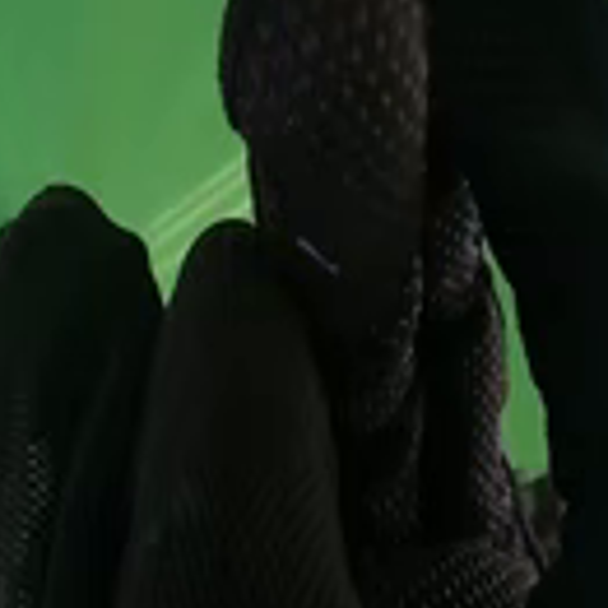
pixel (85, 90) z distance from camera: 1.21 m
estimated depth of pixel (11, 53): 1.19 m
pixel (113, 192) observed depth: 1.26 m
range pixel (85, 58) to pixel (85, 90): 0.04 m
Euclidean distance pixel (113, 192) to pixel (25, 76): 0.25 m
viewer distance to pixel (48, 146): 1.24 m
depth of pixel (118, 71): 1.21 m
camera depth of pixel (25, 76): 1.20 m
